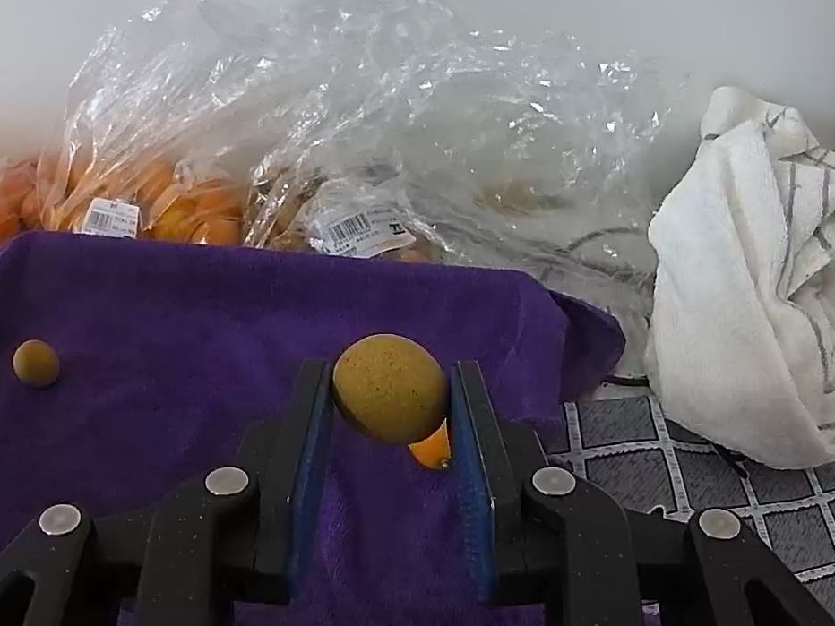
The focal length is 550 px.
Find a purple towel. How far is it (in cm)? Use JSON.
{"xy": [199, 323], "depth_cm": 29.7}
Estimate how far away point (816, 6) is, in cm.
32.9
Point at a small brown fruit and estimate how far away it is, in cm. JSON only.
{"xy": [37, 363], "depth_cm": 24.4}
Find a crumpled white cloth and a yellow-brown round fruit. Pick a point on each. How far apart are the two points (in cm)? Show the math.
Crumpled white cloth: pixel (769, 314), depth ~ 19.6 cm
Yellow-brown round fruit: pixel (391, 384), depth ~ 11.0 cm
Difference across the image ~ 16.3 cm
Depth difference = 19.6 - 11.0 = 8.6 cm
Straight-line distance = sqrt(difference across the image**2 + depth difference**2) = sqrt(16.3**2 + 8.6**2) = 18.4 cm
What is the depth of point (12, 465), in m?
0.210
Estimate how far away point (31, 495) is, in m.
0.198
